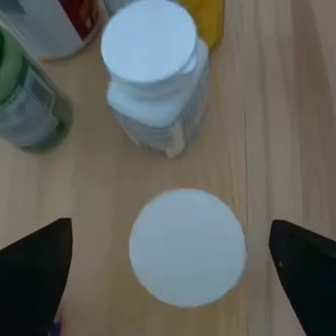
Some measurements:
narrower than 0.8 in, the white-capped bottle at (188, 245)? no
